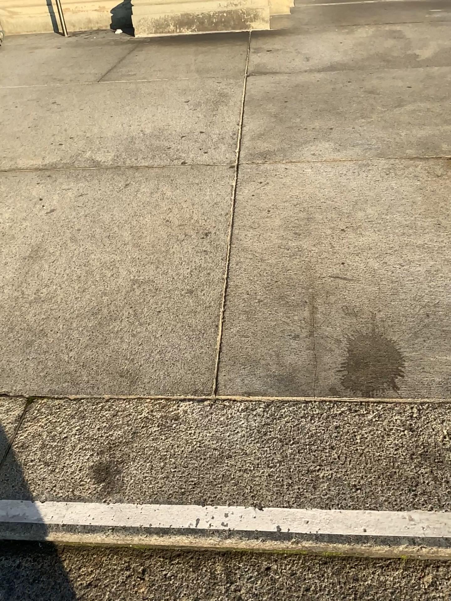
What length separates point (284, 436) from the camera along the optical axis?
3.78 feet

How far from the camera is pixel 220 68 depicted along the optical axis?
12.2 feet

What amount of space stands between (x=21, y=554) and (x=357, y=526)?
0.74 m

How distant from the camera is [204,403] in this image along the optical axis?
1245 millimetres

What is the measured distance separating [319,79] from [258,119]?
81 centimetres

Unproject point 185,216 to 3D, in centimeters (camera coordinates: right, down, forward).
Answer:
(-15, -31, 197)

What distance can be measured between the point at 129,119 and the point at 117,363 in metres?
1.97

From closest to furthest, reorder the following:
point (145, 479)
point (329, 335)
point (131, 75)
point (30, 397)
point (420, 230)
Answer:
point (145, 479) < point (30, 397) < point (329, 335) < point (420, 230) < point (131, 75)

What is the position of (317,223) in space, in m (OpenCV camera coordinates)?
(0.35, -0.27, 1.88)

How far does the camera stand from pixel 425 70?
3.31 metres

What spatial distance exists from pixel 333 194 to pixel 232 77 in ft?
6.10

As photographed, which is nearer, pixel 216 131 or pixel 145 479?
pixel 145 479

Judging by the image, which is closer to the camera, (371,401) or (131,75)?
(371,401)

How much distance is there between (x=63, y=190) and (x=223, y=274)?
100 cm

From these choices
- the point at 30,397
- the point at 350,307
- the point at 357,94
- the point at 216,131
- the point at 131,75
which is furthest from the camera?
the point at 131,75

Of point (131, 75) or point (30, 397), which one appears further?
point (131, 75)

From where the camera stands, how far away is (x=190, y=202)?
206cm

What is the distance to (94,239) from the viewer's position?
6.15ft

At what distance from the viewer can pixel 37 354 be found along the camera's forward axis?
141 centimetres

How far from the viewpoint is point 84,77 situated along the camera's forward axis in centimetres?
375

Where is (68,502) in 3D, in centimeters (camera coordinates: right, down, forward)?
(-33, 44, 105)

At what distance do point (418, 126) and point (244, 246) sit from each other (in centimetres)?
138

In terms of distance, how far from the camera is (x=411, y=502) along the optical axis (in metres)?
1.01
